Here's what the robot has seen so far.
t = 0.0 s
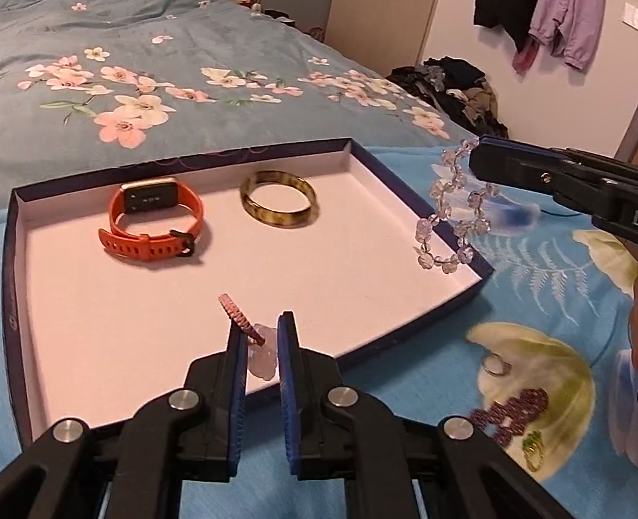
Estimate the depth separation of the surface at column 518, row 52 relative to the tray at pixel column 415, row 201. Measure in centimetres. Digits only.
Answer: 99.8
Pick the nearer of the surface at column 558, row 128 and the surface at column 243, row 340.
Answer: surface at column 243, row 340
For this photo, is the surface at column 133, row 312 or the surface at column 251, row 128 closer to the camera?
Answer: surface at column 133, row 312
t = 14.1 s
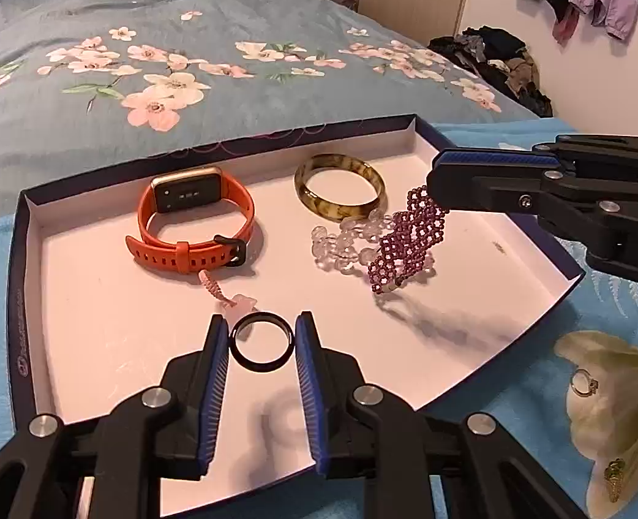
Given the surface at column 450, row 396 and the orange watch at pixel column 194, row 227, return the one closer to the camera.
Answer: surface at column 450, row 396
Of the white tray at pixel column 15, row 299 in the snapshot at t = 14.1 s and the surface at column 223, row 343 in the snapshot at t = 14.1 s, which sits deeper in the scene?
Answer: white tray at pixel column 15, row 299 in the snapshot at t = 14.1 s
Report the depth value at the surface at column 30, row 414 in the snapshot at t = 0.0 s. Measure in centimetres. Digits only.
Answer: 12.0
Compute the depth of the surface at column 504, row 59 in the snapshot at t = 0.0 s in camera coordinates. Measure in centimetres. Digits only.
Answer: 142.3
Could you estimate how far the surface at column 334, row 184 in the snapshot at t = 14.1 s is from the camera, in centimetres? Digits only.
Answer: 25.6
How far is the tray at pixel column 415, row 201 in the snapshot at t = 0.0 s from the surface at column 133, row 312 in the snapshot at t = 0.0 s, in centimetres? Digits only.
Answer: 22.9
